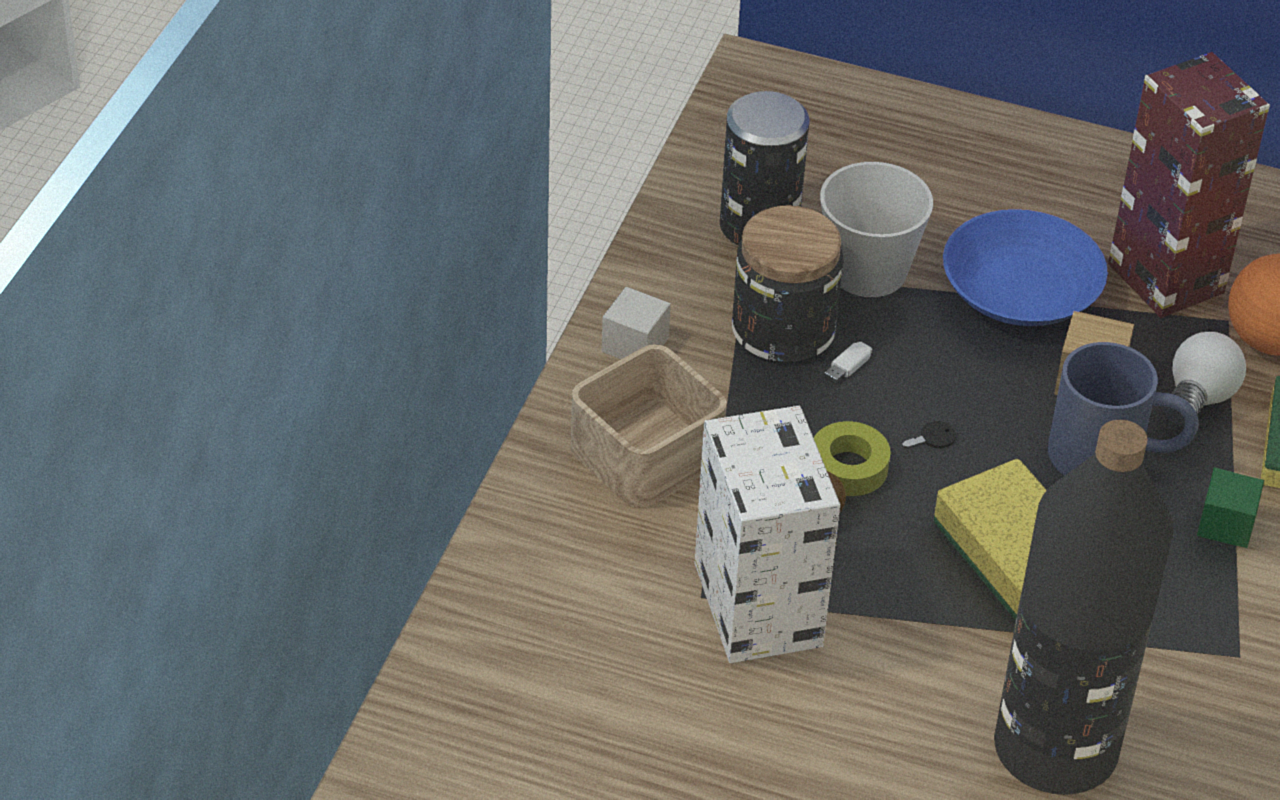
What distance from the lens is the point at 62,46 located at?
11.881 ft

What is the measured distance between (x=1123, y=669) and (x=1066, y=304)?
495mm

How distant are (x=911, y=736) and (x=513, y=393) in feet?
3.056

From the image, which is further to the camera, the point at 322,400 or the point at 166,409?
the point at 322,400

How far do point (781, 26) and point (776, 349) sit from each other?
49.3 centimetres

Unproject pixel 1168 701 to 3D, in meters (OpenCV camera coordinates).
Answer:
(0.376, 0.214, 2.084)

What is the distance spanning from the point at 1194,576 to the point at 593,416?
18.13 inches

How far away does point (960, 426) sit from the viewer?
7.443ft

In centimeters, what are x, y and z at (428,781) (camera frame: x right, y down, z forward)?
(-14.5, 26.2, 201.4)

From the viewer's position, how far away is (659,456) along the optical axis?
7.106 ft

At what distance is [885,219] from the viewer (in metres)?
2.390

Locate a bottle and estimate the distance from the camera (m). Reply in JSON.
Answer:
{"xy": [1084, 618], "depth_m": 1.892}

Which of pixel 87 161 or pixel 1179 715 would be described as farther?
pixel 1179 715

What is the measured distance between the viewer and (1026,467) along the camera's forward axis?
2.196 meters

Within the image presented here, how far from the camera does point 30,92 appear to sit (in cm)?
364.1

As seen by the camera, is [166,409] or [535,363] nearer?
[166,409]

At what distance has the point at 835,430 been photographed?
7.332ft

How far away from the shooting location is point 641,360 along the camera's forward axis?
2.235 m

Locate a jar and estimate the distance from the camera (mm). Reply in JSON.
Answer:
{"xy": [787, 284], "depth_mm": 2251}
